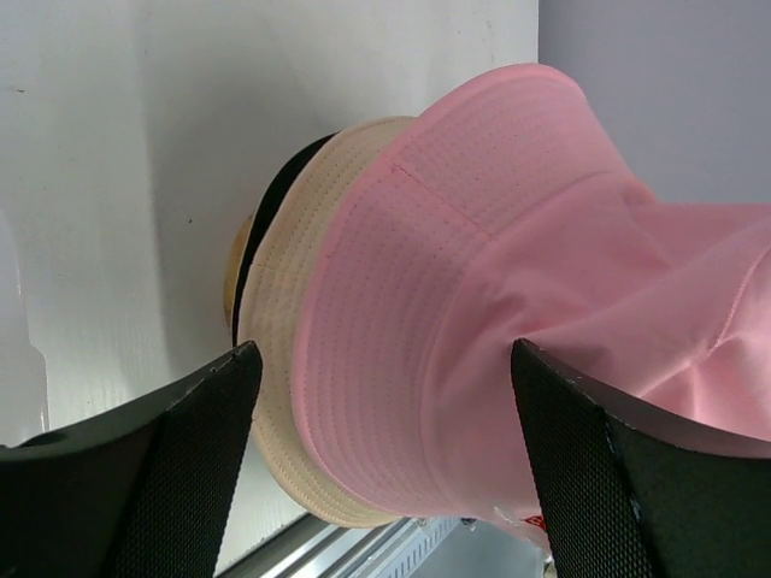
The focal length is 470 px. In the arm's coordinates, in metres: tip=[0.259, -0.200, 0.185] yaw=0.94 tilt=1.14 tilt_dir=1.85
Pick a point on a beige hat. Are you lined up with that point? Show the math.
Beige hat: pixel (269, 306)
Spot straight below the gripper: (132, 314)
Offset right in the picture ≈ 0.020 m
Offset up in the picture ≈ 0.008 m
Picture right, in the arm's axes = (cos(yaw), sin(yaw)) = (cos(0.94), sin(0.94)) = (0.590, 0.808)
Picture up, in the arm's axes = (-sin(yaw), cos(yaw)) = (-0.808, 0.590)
Move = offset right × picture right + offset up × picture up = 0.020 × (0.590, 0.808) + 0.008 × (-0.808, 0.590) = (0.005, 0.021) m
New position = tip + move = (0.259, -0.200) + (0.005, 0.021) = (0.264, -0.179) m
Length of the move = √(0.005² + 0.021²) = 0.022 m
Lined up (within 0.02 m)? 0.022 ≥ 0.02, so no
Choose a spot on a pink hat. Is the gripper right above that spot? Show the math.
Pink hat: pixel (501, 225)
Spot straight below the gripper: (132, 314)
Offset right in the picture ≈ 0.048 m
Offset up in the picture ≈ 0.040 m
Picture right, in the arm's axes = (cos(yaw), sin(yaw)) = (cos(0.94), sin(0.94)) = (0.590, 0.808)
Picture up, in the arm's axes = (-sin(yaw), cos(yaw)) = (-0.808, 0.590)
Move = offset right × picture right + offset up × picture up = 0.048 × (0.590, 0.808) + 0.040 × (-0.808, 0.590) = (-0.004, 0.062) m
New position = tip + move = (0.259, -0.200) + (-0.004, 0.062) = (0.255, -0.138) m
Length of the move = √((-0.004)² + 0.062²) = 0.062 m
Lined up (within 0.02 m)? 0.062 ≥ 0.02, so no
